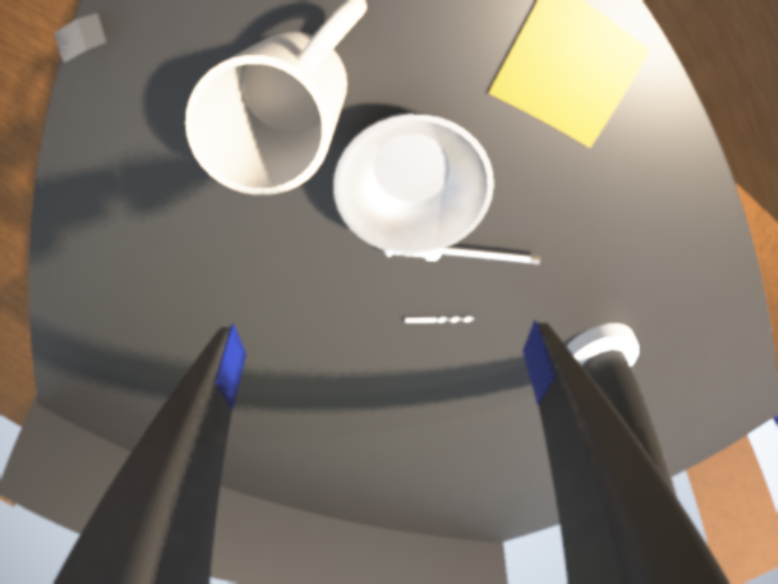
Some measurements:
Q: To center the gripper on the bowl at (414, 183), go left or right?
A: right
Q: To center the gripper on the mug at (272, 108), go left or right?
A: left
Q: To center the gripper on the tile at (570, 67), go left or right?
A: right
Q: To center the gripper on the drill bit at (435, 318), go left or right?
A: right
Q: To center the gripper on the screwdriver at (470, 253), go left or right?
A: right
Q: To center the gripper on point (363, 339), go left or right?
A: left
